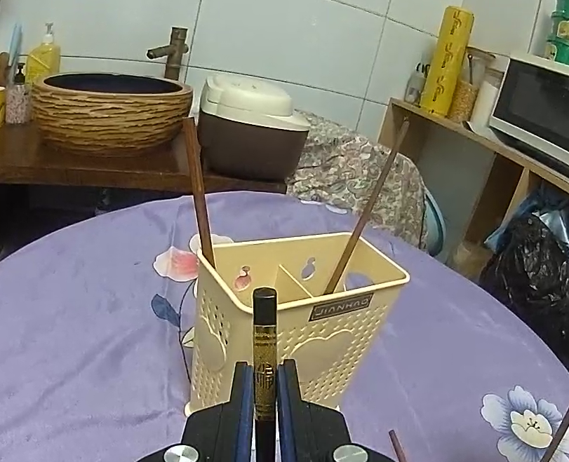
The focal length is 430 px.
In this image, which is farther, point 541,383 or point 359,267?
point 541,383

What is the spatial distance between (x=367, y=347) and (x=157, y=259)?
0.304 metres

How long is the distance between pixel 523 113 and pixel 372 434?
997 mm

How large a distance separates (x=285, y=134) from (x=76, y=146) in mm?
430

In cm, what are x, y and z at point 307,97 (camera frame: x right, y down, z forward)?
(7.6, -43.2, 134.0)

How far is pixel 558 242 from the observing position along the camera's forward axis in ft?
2.561

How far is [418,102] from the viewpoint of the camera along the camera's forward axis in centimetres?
136.7

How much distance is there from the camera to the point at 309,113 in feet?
4.155

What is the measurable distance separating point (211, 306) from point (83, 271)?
278mm

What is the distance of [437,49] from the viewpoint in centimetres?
121.0

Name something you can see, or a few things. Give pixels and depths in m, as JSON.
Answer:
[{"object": "rice cooker", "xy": [251, 123], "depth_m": 0.811}, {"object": "cream perforated utensil holder", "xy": [300, 313], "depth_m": 0.249}, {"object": "microwave", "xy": [566, 117], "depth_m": 0.865}, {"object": "woven basin", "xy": [114, 109], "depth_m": 0.773}]

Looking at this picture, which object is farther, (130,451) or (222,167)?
(222,167)

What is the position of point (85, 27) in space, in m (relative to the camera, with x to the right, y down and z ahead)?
(-0.549, -0.586, 1.026)

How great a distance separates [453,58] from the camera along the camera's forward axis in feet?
3.883

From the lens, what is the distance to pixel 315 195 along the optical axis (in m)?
0.962

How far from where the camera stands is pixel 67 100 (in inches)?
29.30

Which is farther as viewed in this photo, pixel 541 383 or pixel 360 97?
pixel 360 97

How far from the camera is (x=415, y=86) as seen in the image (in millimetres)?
1375
